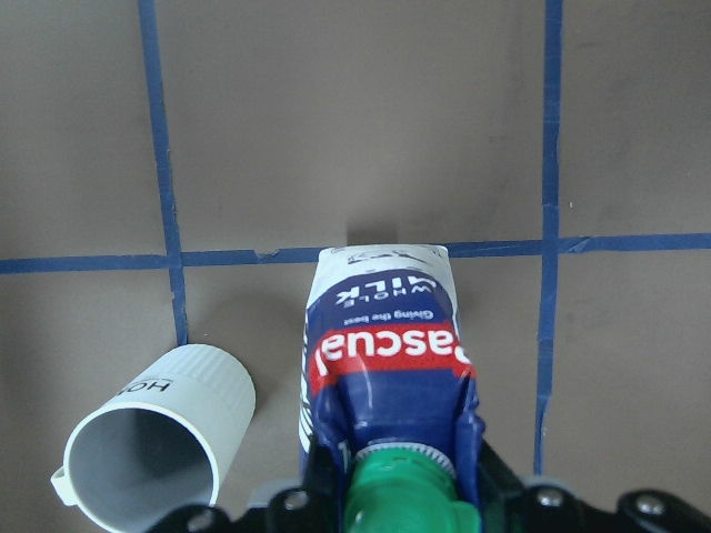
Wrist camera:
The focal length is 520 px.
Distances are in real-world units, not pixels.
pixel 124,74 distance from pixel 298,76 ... 109 millimeters
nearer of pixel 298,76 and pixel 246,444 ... Pixel 298,76
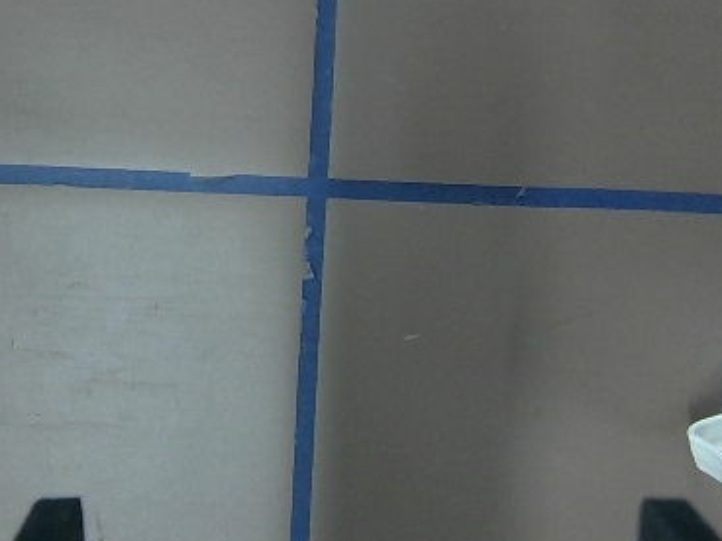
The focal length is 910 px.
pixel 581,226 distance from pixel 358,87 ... 131 millimeters
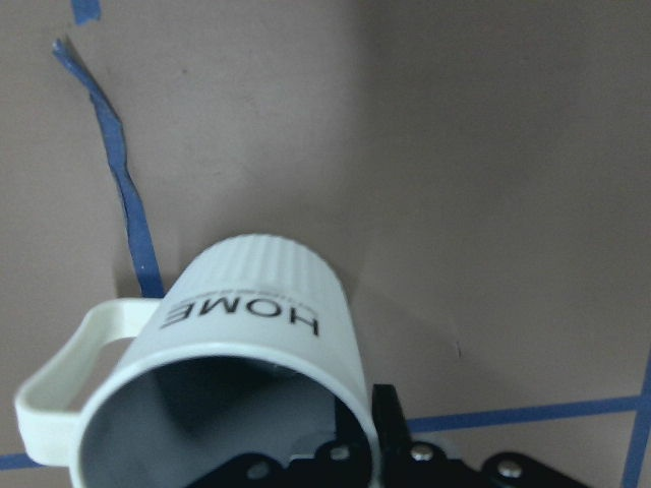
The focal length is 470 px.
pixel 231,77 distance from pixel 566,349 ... 201 millimeters
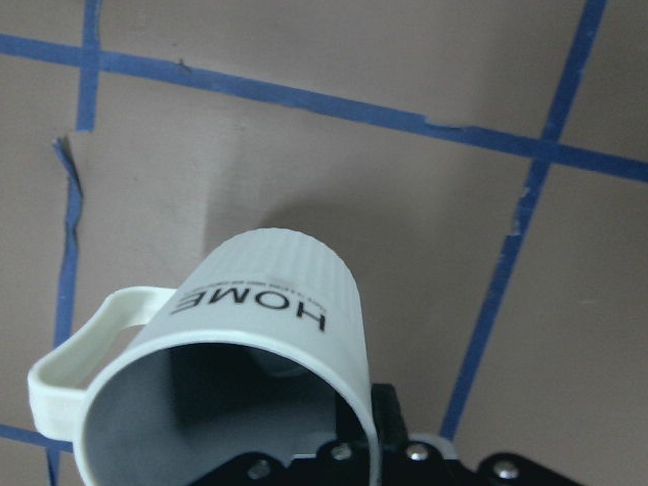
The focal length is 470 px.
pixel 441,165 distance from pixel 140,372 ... 174 millimeters
